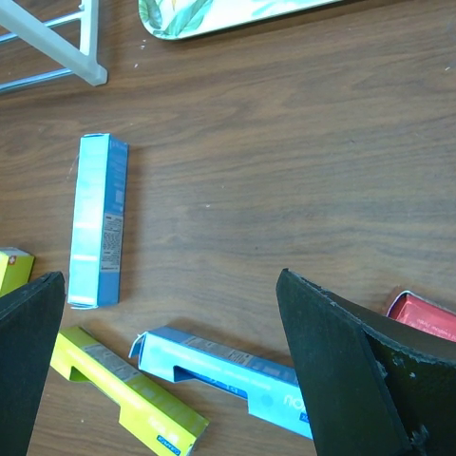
Suppose a robot drags the red toothpaste carton near (413, 311) a little to the left. Relative to the image, is that away from the centre or toward the centre? Format: JSON
Answer: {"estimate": "toward the centre"}
Left or right: which direction should I push the shiny bar near (23, 83) to widen its gap from the photo's centre line? Format: JSON
Answer: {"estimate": "left"}
